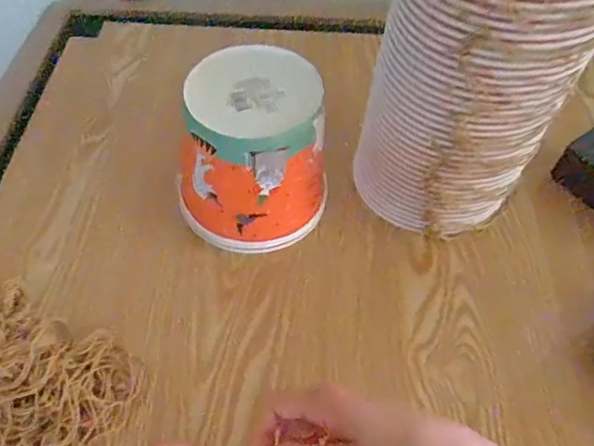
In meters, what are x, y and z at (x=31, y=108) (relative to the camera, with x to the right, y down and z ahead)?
(-0.338, -0.145, 0.642)

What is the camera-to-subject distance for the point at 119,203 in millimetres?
581

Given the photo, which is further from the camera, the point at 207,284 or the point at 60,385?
the point at 207,284

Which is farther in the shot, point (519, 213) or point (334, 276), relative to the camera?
point (519, 213)

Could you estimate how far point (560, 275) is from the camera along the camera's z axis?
58.1cm

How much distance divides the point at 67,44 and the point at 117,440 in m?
0.564

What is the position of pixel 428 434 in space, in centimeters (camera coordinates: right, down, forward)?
(10.7, 17.7, 46.0)

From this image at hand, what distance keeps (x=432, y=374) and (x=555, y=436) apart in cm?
10.7

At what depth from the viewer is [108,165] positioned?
2.006 feet

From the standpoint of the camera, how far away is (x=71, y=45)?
0.731m

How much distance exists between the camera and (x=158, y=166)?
0.618m

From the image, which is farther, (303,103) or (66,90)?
(66,90)

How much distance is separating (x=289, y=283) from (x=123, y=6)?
1.839 feet

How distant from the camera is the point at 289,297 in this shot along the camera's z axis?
1.742 feet

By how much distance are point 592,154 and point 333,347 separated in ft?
1.175

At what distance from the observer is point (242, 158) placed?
0.470 metres

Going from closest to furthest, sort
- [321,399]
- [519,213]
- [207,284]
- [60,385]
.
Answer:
[60,385]
[321,399]
[207,284]
[519,213]

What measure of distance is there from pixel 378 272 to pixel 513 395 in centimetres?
16.0

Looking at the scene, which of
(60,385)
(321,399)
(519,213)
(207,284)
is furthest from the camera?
(519,213)

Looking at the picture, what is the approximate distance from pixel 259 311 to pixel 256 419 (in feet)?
0.338

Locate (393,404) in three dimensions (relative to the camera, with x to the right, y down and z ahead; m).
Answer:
(0.082, 0.160, 0.479)

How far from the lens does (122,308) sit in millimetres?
508

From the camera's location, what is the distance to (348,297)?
1.757ft
